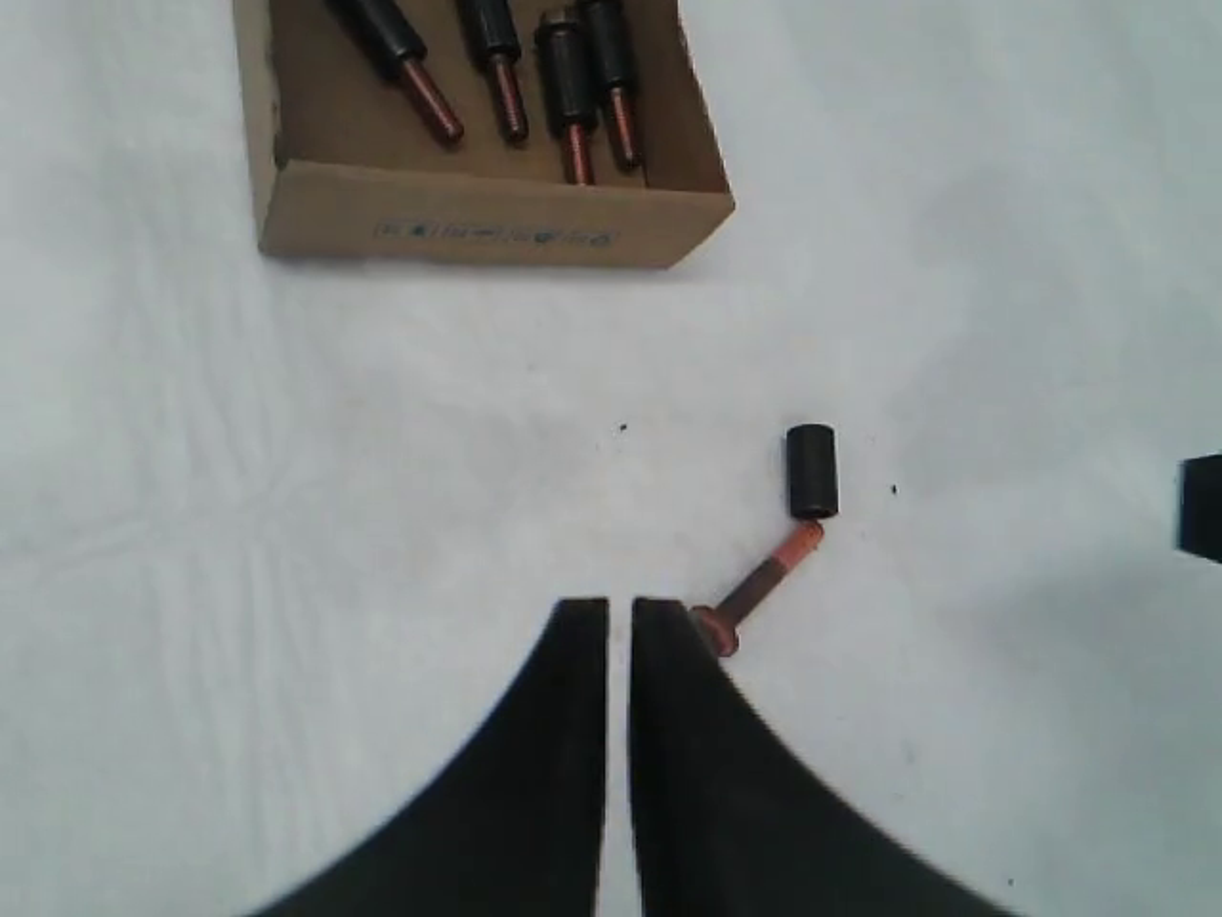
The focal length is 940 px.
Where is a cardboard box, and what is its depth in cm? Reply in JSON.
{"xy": [350, 176], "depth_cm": 28.2}
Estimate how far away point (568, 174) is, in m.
0.37
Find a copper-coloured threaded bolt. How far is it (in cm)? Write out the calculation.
Location: (422, 90)
Edge pixels: (403, 61), (456, 142)
Size in the image = √((456 - 403)² + (142 - 61)²) = 97 px
True size ≈ 3.4 cm
Distance = focal length × true size / size in the image = 940 × 3.4 / 97 = 32.9 cm
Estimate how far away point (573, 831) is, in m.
0.07
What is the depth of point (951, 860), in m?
0.33
